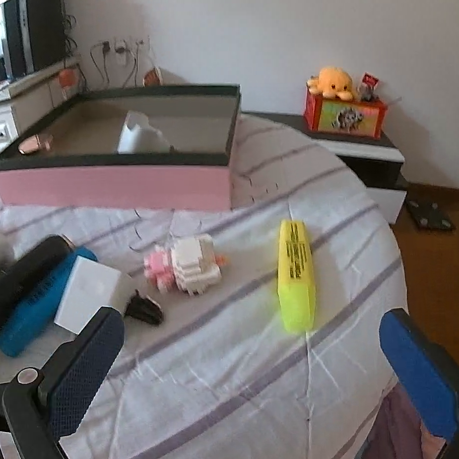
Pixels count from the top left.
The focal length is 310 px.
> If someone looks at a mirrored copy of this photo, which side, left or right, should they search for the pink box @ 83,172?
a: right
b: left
a
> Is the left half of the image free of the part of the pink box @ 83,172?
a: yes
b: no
b
